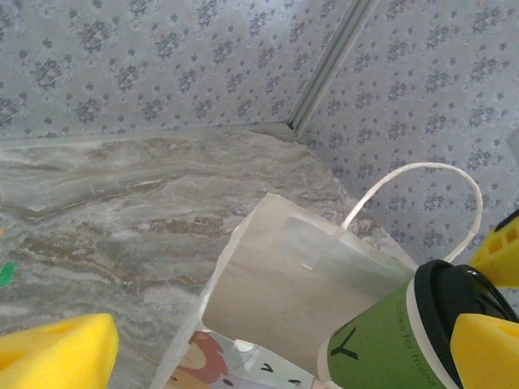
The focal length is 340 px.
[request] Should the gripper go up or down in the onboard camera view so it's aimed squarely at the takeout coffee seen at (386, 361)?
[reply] down
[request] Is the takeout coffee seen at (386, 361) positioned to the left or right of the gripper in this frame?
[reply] right
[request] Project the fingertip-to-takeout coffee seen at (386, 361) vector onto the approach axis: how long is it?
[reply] 66 mm
